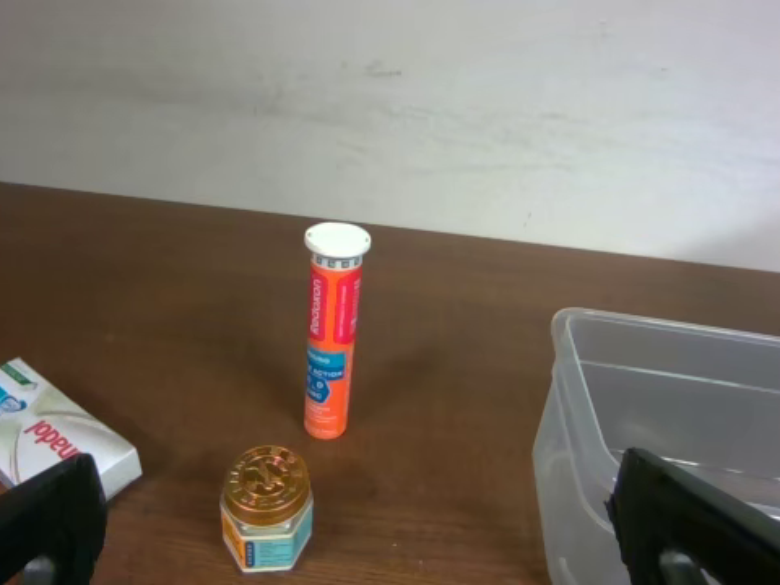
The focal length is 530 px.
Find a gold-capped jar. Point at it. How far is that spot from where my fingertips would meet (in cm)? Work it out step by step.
Where the fingertips would meet: at (359, 480), depth: about 9.5 cm
Gold-capped jar: at (267, 489), depth: about 23.7 cm
Forward = object depth - fingertip depth = 23.7 - 9.5 = 14.2 cm
Right of the fingertips: about -4.3 cm
Down from the fingertips: about 5.5 cm
Straight-line distance = sqrt(forward^2 + right^2 + down^2) = sqrt(14.2^2 + (-4.3)^2 + 5.5^2) = 15.8 cm
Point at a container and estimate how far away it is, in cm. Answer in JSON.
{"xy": [335, 241], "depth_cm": 27.7}
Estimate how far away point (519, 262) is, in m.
0.579
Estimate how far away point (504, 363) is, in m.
0.421
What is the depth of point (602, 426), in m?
0.336
